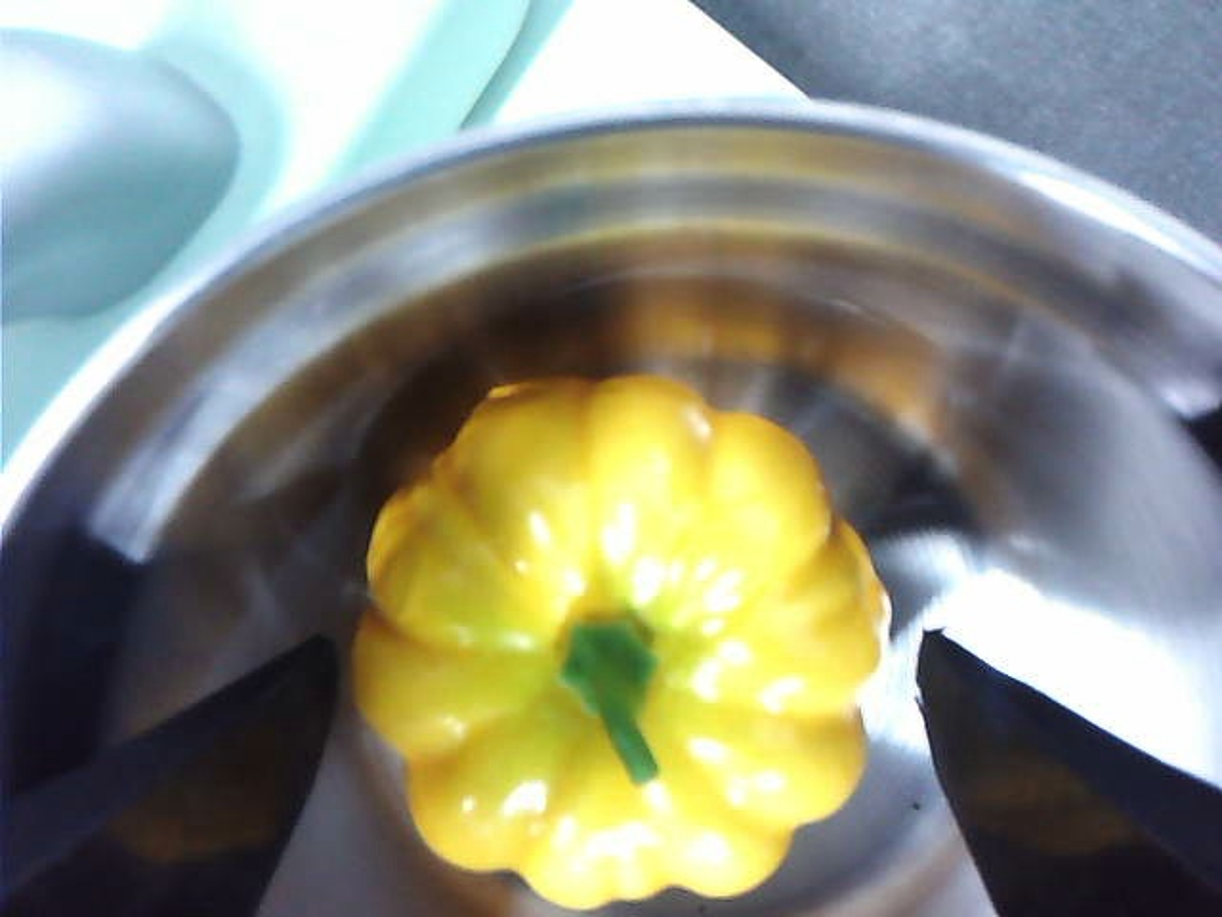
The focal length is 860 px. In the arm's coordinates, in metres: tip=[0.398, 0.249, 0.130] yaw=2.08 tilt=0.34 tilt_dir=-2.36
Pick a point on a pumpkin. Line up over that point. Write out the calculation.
Pumpkin: pixel (619, 765)
Spot straight below the gripper: (633, 662)
Error right in the picture ≈ -0.001 m
Error up in the picture ≈ -0.011 m
Picture right, in the arm's axes = (cos(yaw), sin(yaw)) = (cos(2.08), sin(2.08)) = (-0.487, 0.873)
Picture up, in the arm's axes = (-sin(yaw), cos(yaw)) = (-0.873, -0.487)
Move = error right · picture right + error up · picture up = -0.001 · (-0.487, 0.873) + (-0.011) · (-0.873, -0.487) = (0.010, 0.004) m
Goal = tip + move = (0.398, 0.249) + (0.010, 0.004) = (0.408, 0.253) m
Length of the move = √(0.010² + 0.004²) = 0.011 m
Lined up already (within 0.02 m)? 0.011 < 0.02, so yes
